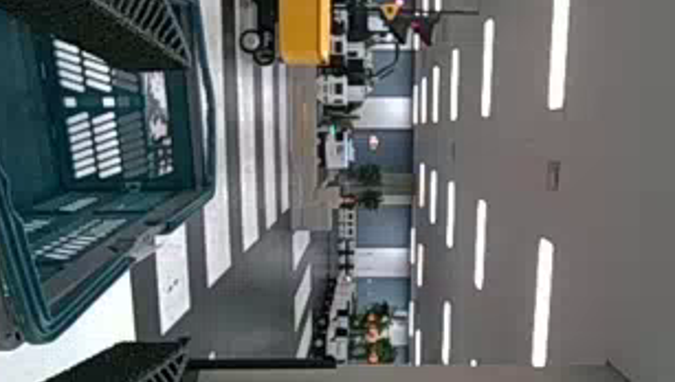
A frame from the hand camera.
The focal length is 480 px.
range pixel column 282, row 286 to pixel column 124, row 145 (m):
5.67
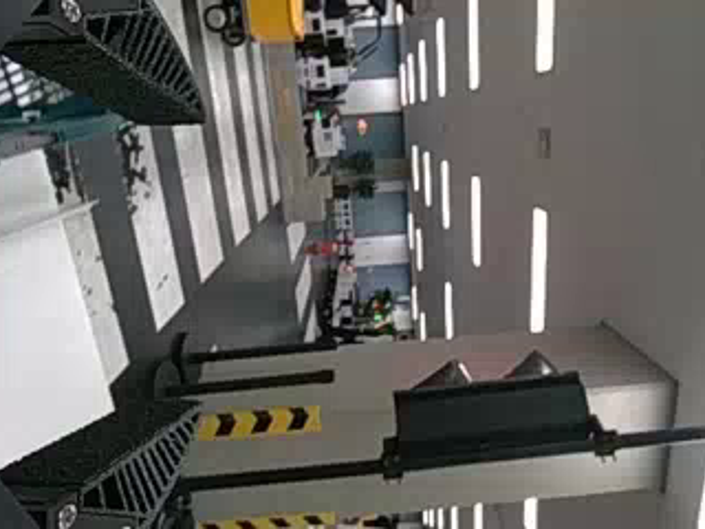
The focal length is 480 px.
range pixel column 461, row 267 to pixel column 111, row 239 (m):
6.19
